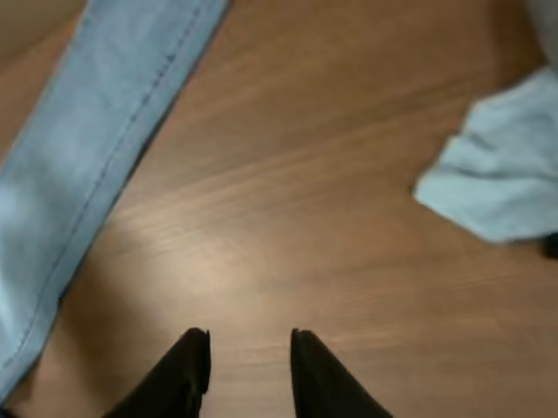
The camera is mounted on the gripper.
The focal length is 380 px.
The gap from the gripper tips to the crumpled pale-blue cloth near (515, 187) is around 21 centimeters.
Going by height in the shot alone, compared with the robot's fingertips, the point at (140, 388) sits lower.
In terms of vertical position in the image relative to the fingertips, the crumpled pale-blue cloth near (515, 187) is further up.
